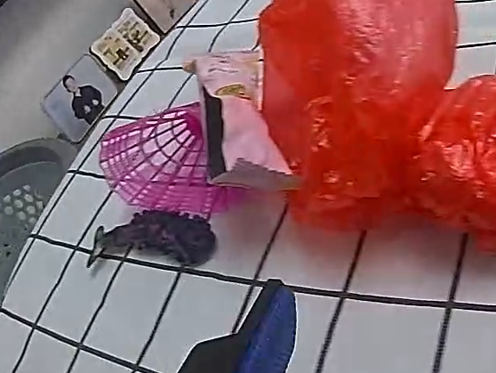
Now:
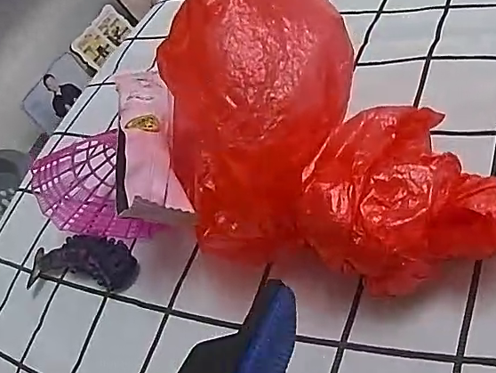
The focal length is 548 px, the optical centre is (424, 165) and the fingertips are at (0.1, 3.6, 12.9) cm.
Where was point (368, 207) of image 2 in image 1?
[489, 163]
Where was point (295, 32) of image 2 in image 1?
out of view
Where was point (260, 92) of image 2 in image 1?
[391, 49]
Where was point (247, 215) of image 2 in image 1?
[365, 173]
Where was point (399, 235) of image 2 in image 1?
out of view
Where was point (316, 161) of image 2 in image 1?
[433, 121]
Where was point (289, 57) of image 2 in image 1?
[413, 19]
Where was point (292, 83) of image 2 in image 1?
[418, 43]
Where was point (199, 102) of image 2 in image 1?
[308, 66]
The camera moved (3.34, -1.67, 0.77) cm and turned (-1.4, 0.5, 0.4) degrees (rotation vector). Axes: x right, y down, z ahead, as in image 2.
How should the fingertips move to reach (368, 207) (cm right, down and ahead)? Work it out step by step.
Same point in image 1: (489, 163)
Lens distortion: small
Without the rotation = (489, 163) rotated by (1.4, -0.5, -0.4) degrees = (484, 149)
Disparity in x = 484 - 368 = 116 px
Pixels from centre = 484 - 424 = 60 px
Depth = (focal length × move right - pixels from centre × move ahead) / disparity = (548 × 3.34 - 60 × 0.77) / 116 = (1830.32 - 46.2) / 116 = 1784.12 / 116 = 15.4 cm
Right of the camera = (x - centre x) × depth / focal length = (368 - 424) × 15.4 / 548 = -1.6 cm
Down from the camera = (y - centre y) × depth / focal length = (207 - 165) × 15.4 / 548 = 1.2 cm
Offset = (right, down, depth) - fingertips = (-1.6, 1.2, 15.4) - (0.1, 3.6, 12.9) = (-1.7, -2.4, 2.5) cm
Between the fingers? no
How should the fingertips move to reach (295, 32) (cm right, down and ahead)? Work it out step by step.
Same point in image 1: out of view, so can't triangulate
Depth by eye ≈ 15.2 cm
Right of the camera ≈ -3.7 cm
Down from the camera ≈ -3.9 cm
Offset = (right, down, depth) - fingertips = (-3.7, -3.9, 15.2) - (0.1, 3.6, 12.9) = (-3.8, -7.5, 2.3) cm
Between the fingers? no
